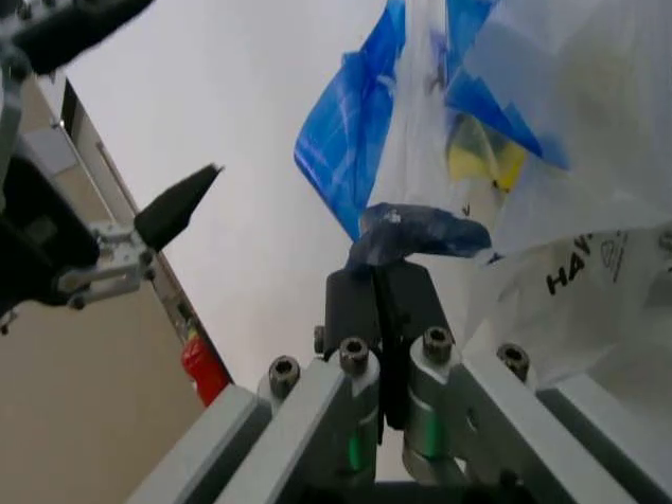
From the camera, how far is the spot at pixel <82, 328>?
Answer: It's roughly 172.4 centimeters from the lens.
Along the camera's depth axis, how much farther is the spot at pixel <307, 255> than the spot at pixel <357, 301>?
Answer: I'd say 45.5 centimeters.
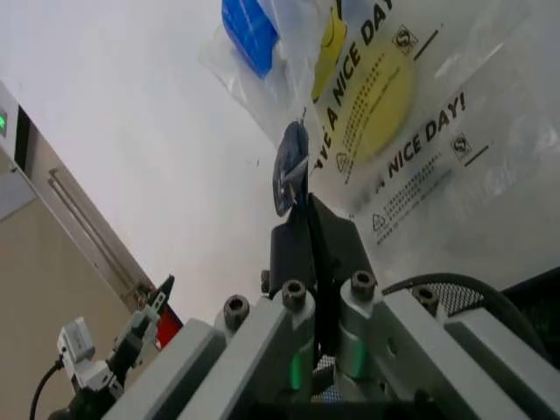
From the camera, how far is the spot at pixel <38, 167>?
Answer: It's roughly 304.0 centimeters from the lens.
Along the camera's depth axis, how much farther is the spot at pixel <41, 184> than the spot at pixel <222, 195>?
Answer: I'd say 247.4 centimeters.
